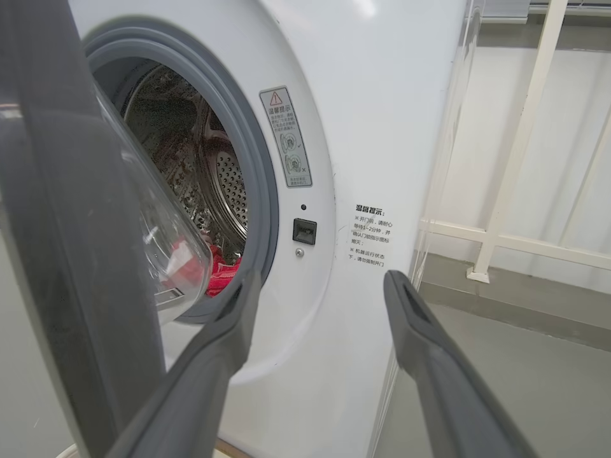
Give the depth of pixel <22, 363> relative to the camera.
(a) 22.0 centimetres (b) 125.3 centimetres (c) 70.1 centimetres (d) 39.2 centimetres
(c)
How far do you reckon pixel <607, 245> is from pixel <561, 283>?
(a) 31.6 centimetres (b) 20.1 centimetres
(b)
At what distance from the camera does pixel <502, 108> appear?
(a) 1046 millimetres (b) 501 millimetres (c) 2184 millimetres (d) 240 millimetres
(a)
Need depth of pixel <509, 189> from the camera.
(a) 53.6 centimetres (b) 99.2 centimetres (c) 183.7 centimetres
(b)
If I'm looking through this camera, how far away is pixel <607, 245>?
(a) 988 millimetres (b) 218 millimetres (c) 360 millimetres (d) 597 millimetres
(a)
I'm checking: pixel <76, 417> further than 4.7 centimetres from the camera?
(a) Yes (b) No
(a)
